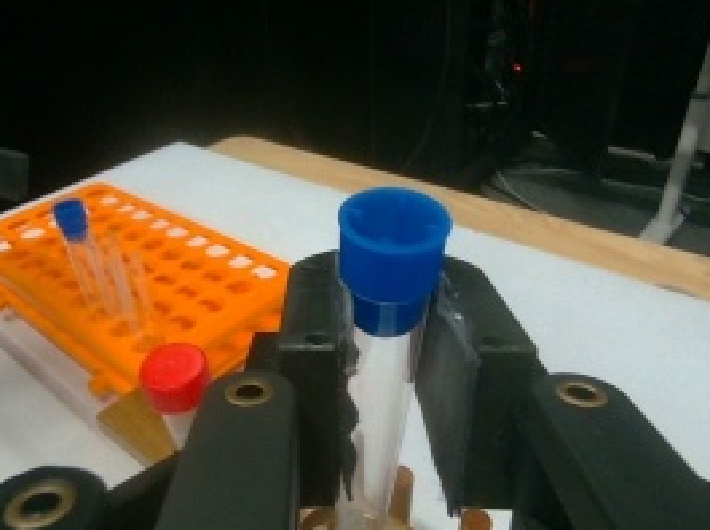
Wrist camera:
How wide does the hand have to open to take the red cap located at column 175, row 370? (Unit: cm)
1.8 cm
